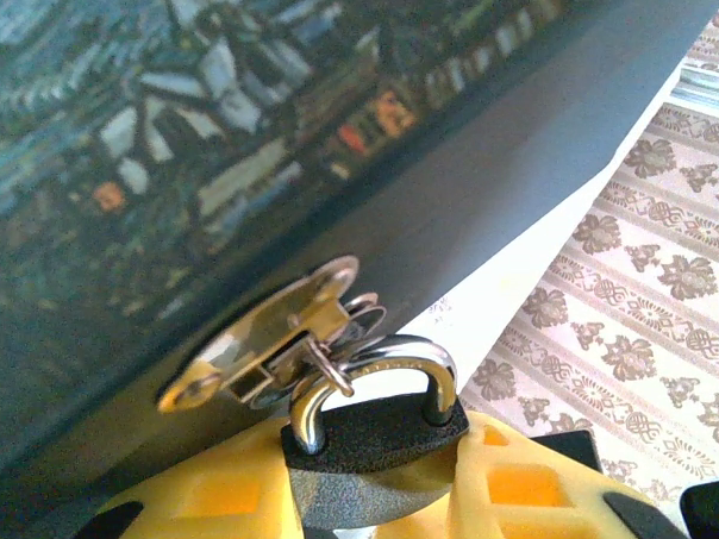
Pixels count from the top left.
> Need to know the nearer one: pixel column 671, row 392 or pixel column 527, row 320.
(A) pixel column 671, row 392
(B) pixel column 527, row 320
(A)
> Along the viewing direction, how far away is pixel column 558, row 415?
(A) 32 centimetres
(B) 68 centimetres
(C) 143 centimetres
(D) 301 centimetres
(B)
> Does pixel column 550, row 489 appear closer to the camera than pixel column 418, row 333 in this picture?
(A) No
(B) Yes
(B)
